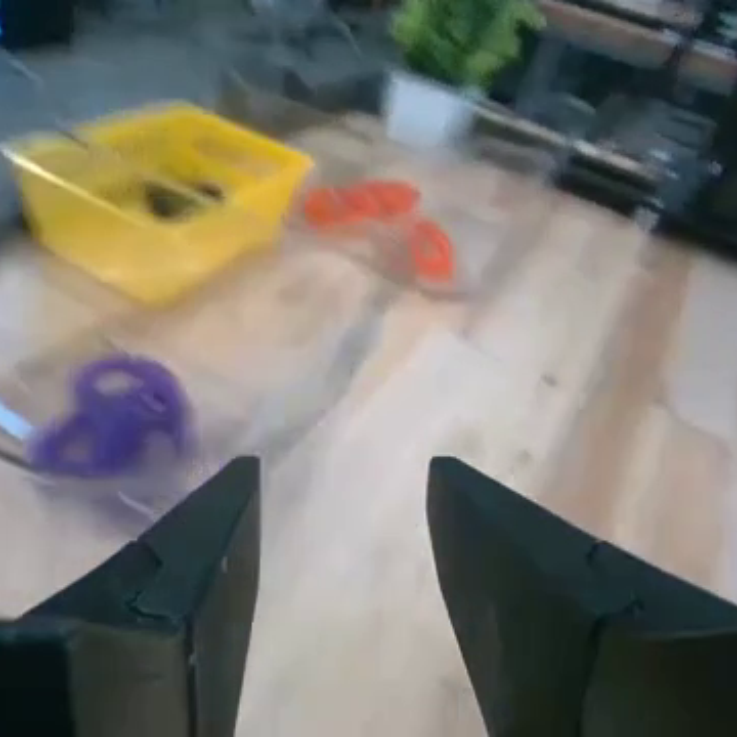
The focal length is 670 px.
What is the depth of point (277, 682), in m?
0.23
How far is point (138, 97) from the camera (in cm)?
322.4
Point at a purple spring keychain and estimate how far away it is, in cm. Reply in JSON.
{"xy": [132, 406], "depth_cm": 28.9}
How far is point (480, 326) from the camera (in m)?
0.43
